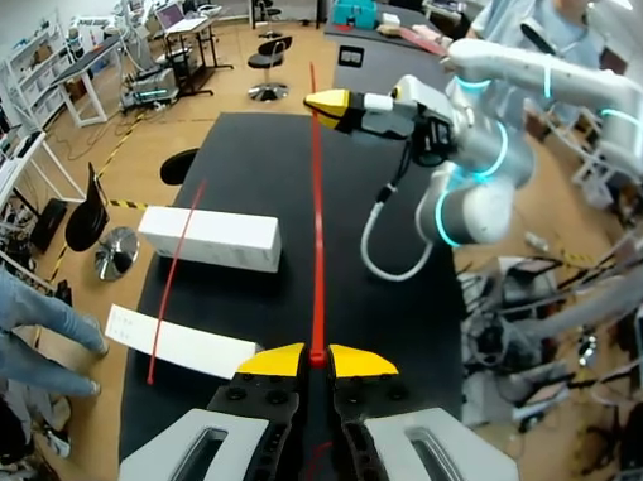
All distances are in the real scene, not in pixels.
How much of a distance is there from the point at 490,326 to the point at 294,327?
1.018 meters

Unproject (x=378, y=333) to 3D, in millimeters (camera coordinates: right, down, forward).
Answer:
(109, 181, 488)

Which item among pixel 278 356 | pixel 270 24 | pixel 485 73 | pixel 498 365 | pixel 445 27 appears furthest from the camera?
pixel 270 24

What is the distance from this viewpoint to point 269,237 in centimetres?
44.8

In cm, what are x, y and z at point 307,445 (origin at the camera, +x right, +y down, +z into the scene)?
(-2.4, 35.9, 36.8)

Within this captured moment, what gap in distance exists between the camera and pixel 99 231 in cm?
102.0

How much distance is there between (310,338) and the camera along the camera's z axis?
47.0cm

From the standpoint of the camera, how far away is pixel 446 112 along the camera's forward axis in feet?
0.944

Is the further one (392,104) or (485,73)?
(485,73)

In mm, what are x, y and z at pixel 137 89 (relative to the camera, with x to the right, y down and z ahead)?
(-1826, -1476, 1855)

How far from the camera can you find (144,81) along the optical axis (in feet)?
5.942

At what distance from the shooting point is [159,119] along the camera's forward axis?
1.997 metres

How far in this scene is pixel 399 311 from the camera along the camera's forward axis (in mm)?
513

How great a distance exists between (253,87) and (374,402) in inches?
105.77

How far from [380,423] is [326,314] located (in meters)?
0.459

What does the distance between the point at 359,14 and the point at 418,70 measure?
1.809 ft

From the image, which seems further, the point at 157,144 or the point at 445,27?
the point at 445,27

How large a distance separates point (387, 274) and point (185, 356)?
40.3cm

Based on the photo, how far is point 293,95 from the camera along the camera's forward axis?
7.303ft

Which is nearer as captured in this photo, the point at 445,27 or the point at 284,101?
the point at 284,101

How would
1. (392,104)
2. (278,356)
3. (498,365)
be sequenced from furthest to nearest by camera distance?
(498,365) > (392,104) > (278,356)

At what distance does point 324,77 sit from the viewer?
2433 mm

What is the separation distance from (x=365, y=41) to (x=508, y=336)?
178.8 cm
